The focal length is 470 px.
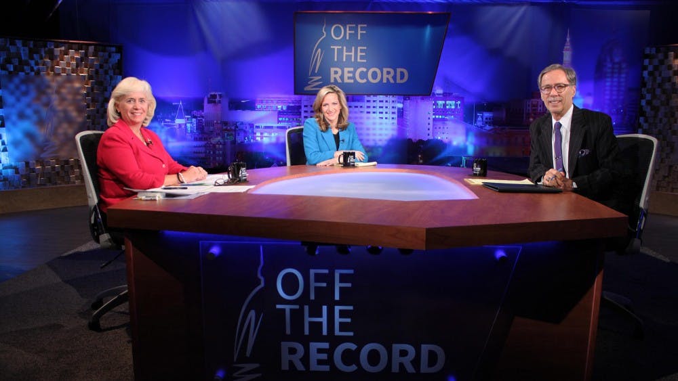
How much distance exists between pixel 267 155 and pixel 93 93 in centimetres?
214

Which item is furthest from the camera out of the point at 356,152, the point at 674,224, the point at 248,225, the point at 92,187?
the point at 674,224

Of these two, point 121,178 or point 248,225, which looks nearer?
point 248,225

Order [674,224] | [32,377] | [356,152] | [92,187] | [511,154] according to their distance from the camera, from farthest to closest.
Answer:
[511,154] → [674,224] → [356,152] → [92,187] → [32,377]

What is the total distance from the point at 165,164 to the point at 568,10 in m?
4.96

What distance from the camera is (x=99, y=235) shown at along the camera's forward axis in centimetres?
227

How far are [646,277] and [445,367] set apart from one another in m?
2.36

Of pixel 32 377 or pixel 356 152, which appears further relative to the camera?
pixel 356 152

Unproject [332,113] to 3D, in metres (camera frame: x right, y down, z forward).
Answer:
(-0.05, -0.60, 3.63)

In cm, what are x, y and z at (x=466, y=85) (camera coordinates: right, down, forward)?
(151, -125, 559)

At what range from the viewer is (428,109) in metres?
5.62

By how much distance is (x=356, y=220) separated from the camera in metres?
1.32

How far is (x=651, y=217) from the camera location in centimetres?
512

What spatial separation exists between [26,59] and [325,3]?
11.0 ft

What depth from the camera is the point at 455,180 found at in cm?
246

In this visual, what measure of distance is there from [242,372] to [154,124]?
4840mm

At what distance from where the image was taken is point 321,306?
155cm

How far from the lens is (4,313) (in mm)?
2545

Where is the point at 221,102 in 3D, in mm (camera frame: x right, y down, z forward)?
(-1417, -1062, 5680)

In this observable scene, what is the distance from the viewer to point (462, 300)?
1523 millimetres

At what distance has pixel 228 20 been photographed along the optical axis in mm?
5551

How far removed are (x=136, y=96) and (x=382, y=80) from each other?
329 centimetres

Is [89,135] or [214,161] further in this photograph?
[214,161]
